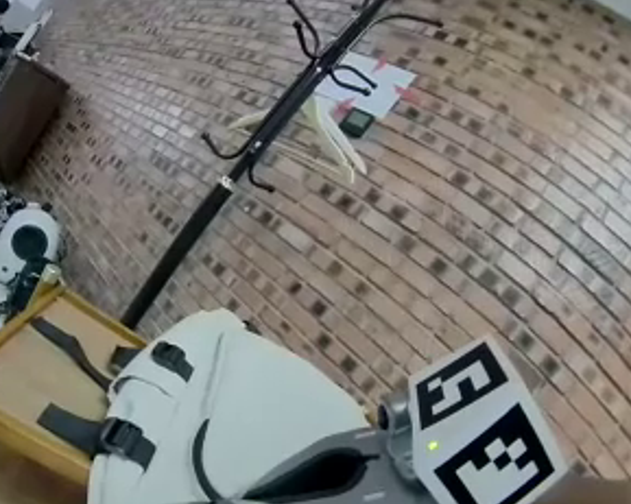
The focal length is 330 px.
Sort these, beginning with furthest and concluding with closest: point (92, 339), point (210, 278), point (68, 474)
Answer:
point (210, 278) > point (92, 339) > point (68, 474)

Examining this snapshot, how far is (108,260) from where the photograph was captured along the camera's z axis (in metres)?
1.343

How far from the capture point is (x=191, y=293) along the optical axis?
3.747 ft

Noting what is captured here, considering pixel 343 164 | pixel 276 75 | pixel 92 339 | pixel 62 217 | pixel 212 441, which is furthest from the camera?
pixel 62 217

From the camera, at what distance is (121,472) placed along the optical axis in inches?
7.67

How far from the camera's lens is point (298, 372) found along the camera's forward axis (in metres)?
0.445

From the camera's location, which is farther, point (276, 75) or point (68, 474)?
point (276, 75)

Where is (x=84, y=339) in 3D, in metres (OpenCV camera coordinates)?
(-0.306, 0.105, 0.359)

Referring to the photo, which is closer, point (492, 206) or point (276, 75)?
point (492, 206)

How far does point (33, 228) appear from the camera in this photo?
124.4 cm

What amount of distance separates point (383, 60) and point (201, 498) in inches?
54.57

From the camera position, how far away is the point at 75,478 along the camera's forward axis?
179mm

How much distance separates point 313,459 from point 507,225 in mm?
916

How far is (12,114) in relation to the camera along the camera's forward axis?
164.4cm

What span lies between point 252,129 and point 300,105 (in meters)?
0.175

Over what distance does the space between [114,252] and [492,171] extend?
4.809 ft

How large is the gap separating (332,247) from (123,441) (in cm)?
87.5

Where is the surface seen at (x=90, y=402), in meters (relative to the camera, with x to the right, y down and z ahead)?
(-0.236, 0.154, 0.270)

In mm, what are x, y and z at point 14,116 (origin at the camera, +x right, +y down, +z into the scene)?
(-1892, -1082, 1664)

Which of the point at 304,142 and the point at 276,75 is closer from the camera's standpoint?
the point at 304,142

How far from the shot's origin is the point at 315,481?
0.661 feet

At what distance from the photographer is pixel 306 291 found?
3.354 feet

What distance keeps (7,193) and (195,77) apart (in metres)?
1.320
